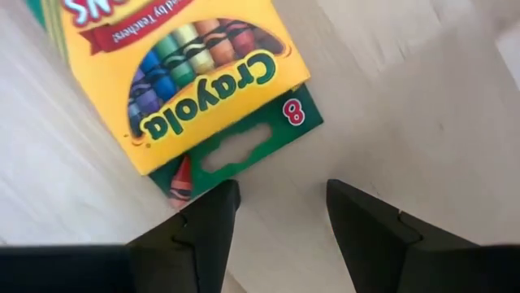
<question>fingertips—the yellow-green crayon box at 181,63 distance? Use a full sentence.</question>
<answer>The distance separating the yellow-green crayon box at 181,63 from the fingertips is 62 millimeters.</answer>
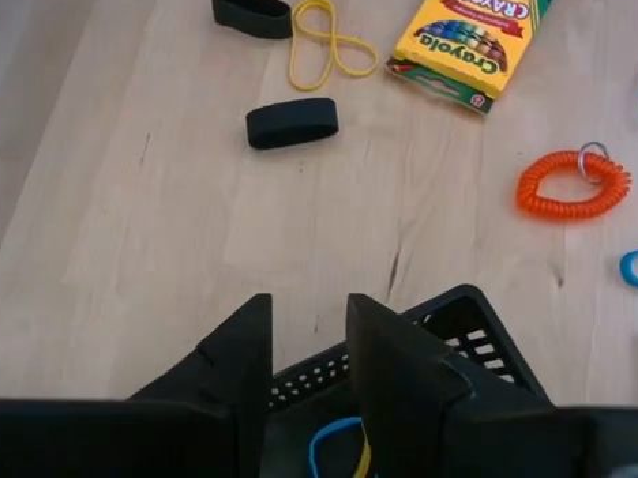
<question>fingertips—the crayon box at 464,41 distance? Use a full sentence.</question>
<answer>The distance separating the crayon box at 464,41 from the fingertips is 246 millimeters.</answer>
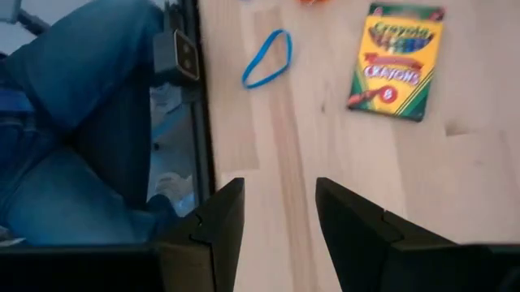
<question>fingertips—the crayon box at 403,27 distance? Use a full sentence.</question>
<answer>The distance separating the crayon box at 403,27 from the fingertips is 243 millimeters.</answer>
